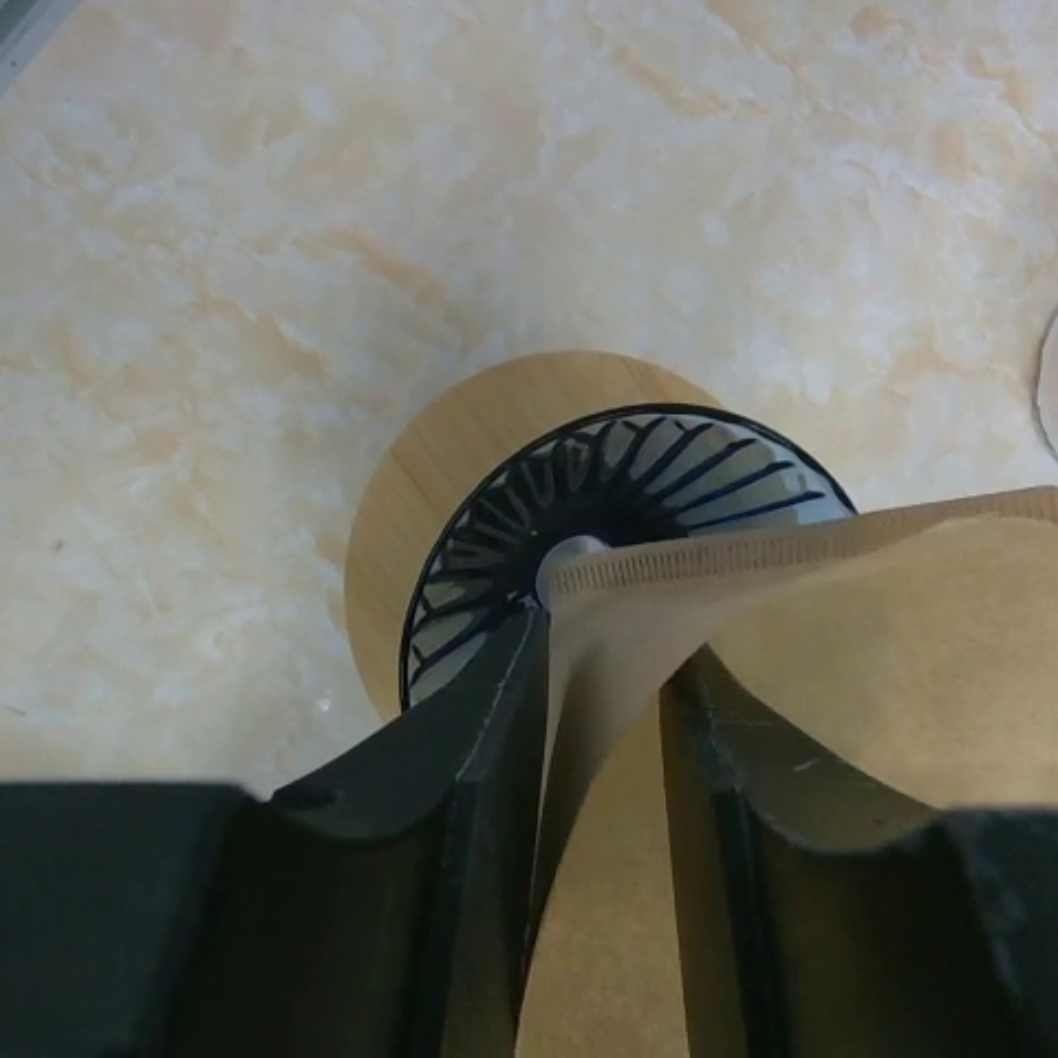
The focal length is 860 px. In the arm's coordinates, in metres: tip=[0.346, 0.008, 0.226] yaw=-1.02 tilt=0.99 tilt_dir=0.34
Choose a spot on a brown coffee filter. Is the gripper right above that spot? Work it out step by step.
Brown coffee filter: pixel (880, 651)
Where the gripper would land: (598, 641)
Offset right in the picture ≈ 0.046 m
Offset up in the picture ≈ -0.002 m
Picture right, in the arm's axes = (cos(yaw), sin(yaw)) = (cos(-1.02), sin(-1.02)) = (0.523, -0.852)
Picture up, in the arm's axes = (-sin(yaw), cos(yaw)) = (0.852, 0.523)
Move = offset right × picture right + offset up × picture up = 0.046 × (0.523, -0.852) + (-0.002) × (0.852, 0.523) = (0.022, -0.040) m
New position = tip + move = (0.346, 0.008) + (0.022, -0.040) = (0.368, -0.032) m
Distance to move = √(0.022² + (-0.040)²) = 0.046 m
Lined up (within 0.02 m)? 0.046 ≥ 0.02, so no
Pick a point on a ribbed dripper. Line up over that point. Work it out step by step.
Ribbed dripper: pixel (635, 474)
Where the gripper would land: (598, 641)
Offset right in the picture ≈ 0.015 m
Offset up in the picture ≈ 0.033 m
Picture right, in the arm's axes = (cos(yaw), sin(yaw)) = (cos(-1.02), sin(-1.02)) = (0.523, -0.852)
Picture up, in the arm's axes = (-sin(yaw), cos(yaw)) = (0.852, 0.523)
Move = offset right × picture right + offset up × picture up = 0.015 × (0.523, -0.852) + 0.033 × (0.852, 0.523) = (0.036, 0.004) m
New position = tip + move = (0.346, 0.008) + (0.036, 0.004) = (0.382, 0.012) m
Distance to move = √(0.036² + 0.004²) = 0.036 m
Lined up already (within 0.02 m)? 0.036 ≥ 0.02, so no
